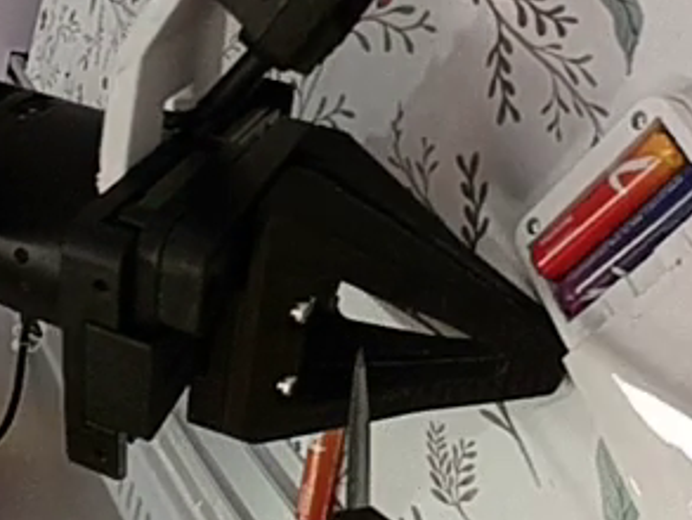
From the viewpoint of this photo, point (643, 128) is 16 centimeters away.
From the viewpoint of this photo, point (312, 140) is 18 centimeters away.
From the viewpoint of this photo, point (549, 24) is 20 centimeters away.
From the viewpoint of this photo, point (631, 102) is 18 centimeters away.
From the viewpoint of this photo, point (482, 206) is 21 centimeters away.
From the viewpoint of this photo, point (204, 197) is 16 centimeters away.
